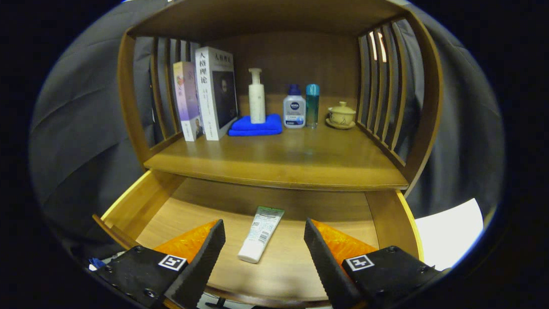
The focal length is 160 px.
I want to know how far the saucer at (x=341, y=126) is from the light wooden drawer at (x=144, y=197). A rough figure will do.
about 21 inches
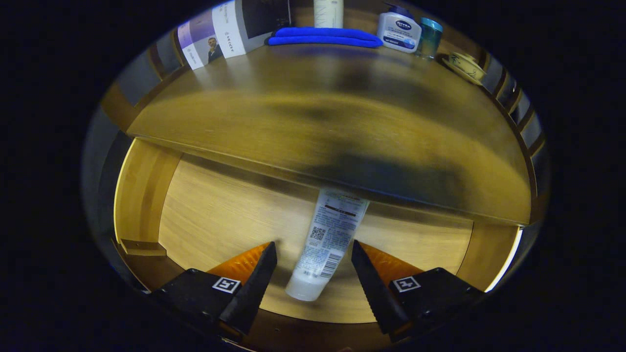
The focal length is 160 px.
I want to know how far the white tube at (x=325, y=244) is from the point at (x=271, y=244). A rough figure will do.
about 2 inches
